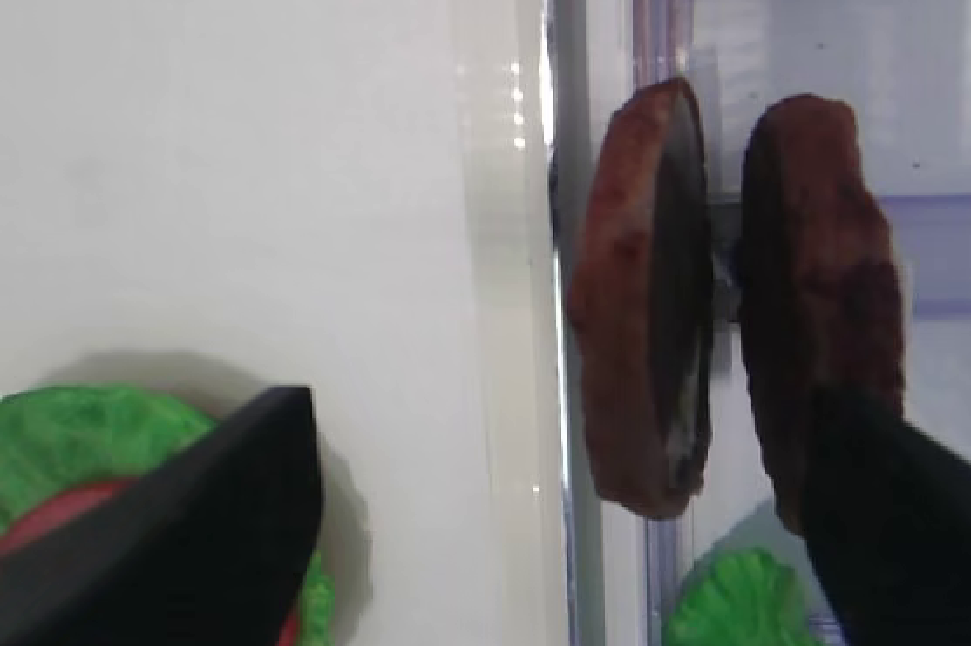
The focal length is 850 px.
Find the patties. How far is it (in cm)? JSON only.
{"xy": [640, 317], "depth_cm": 13.8}
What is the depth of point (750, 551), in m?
0.234
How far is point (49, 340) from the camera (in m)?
0.250
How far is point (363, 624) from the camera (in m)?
0.266
